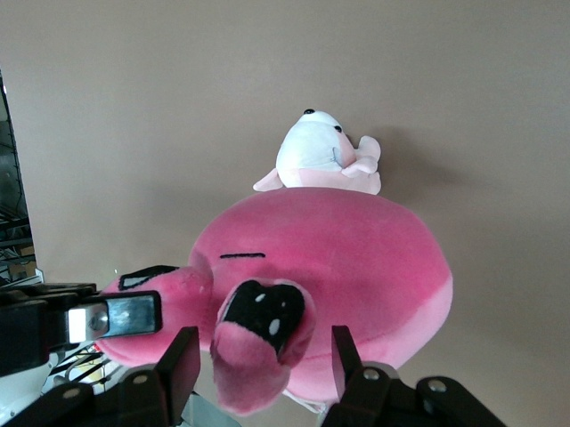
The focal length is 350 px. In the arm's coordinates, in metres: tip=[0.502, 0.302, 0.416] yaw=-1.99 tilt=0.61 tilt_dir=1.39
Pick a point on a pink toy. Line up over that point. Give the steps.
Pink toy: at (296, 262)
Spot straight below the gripper: (264, 340)
Error right in the image ≈ -0.007 m (measured in the arm's xy plane; from this camera angle, the point appears right of the landing spot)
Error up in the image ≈ 0.024 m
Image right, in the arm's axes = (cos(yaw), sin(yaw)) = (cos(-1.99), sin(-1.99)) = (-0.407, -0.913)
Image up, in the arm's axes = (-sin(yaw), cos(yaw)) = (0.913, -0.407)
Move = error right * image right + error up * image up = -0.007 * (-0.407, -0.913) + 0.024 * (0.913, -0.407) = (0.025, -0.003) m
New position = tip + move = (0.502, 0.302) + (0.025, -0.003) = (0.527, 0.299) m
Distance to move = sqrt(0.025^2 + (-0.003)^2) = 0.025 m
Lined up to begin with (within 0.02 m)? 0.025 >= 0.02, so no
